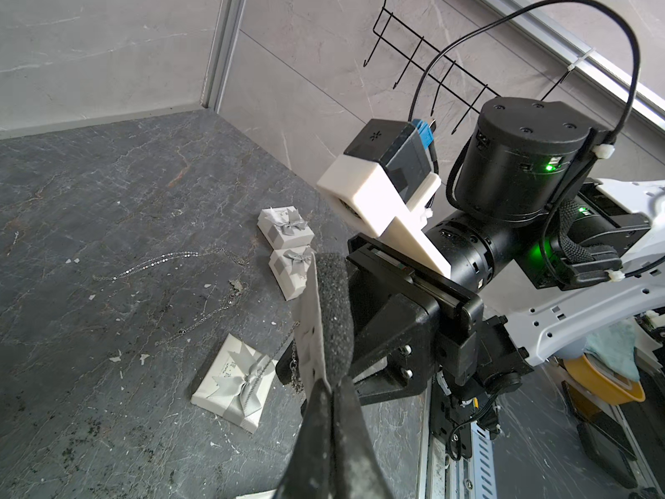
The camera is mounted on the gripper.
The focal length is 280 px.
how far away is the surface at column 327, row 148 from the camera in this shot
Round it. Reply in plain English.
Relative to the camera, the surface at column 327, row 148 sits at a depth of 72 cm.
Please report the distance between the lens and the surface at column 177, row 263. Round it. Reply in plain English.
The camera sees the surface at column 177, row 263 at a depth of 40 cm.
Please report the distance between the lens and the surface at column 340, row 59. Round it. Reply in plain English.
The distance between the lens and the surface at column 340, row 59 is 62 cm.
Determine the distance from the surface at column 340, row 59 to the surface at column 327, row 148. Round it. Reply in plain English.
As the crow flies, the surface at column 340, row 59 to the surface at column 327, row 148 is 19 cm.
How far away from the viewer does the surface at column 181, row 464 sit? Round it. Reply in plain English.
The distance between the lens and the surface at column 181, row 464 is 27 cm.
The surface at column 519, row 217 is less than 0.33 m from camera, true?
Yes.
